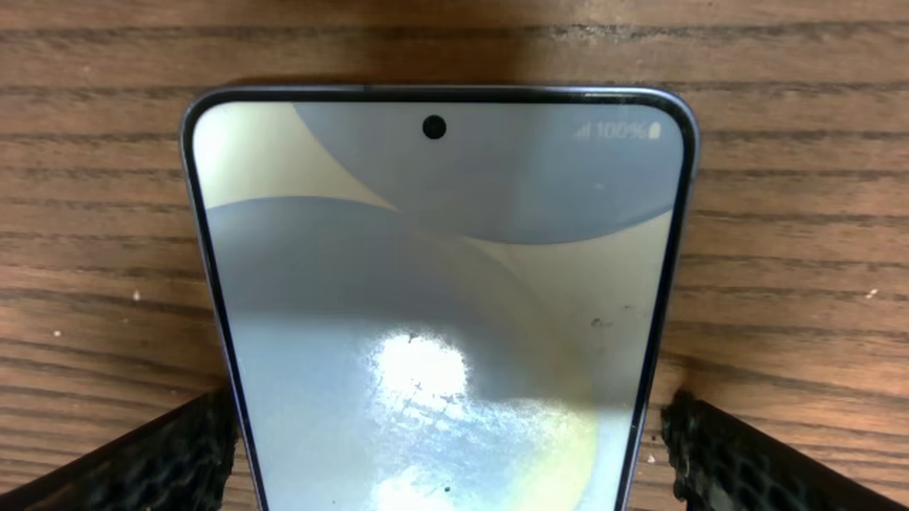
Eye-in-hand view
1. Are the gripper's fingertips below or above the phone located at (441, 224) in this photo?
below
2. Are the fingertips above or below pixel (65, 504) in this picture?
above
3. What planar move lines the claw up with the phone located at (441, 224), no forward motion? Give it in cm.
0.2 to the left / 4.3 up
